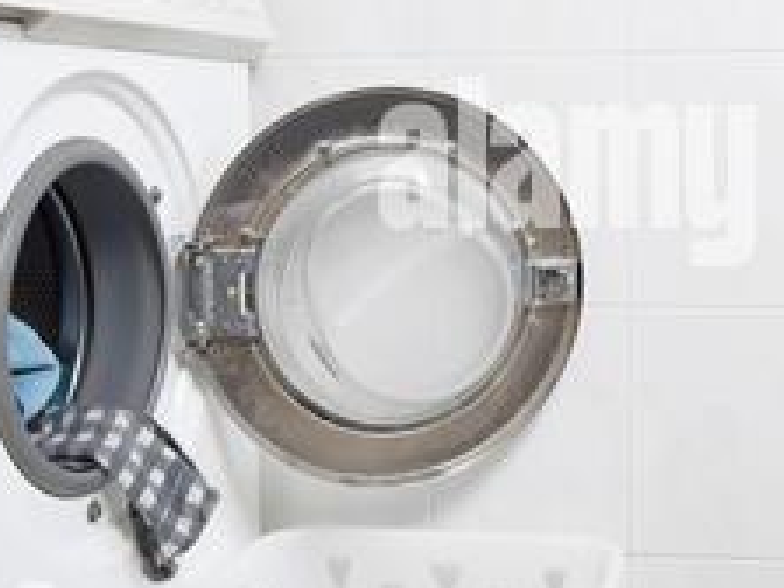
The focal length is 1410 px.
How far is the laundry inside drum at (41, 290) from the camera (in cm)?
134.6
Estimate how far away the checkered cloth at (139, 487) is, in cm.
128.7
